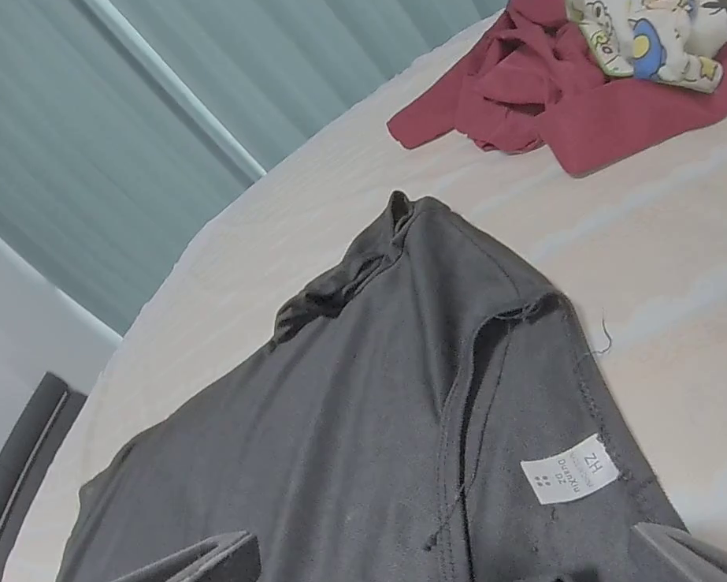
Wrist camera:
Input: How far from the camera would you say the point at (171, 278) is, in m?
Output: 1.283
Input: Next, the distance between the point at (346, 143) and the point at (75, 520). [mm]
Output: 807
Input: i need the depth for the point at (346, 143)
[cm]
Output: 83.5
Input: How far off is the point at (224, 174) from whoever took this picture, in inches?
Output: 70.3
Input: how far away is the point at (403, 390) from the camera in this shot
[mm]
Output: 209
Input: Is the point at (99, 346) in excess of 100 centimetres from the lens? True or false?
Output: True
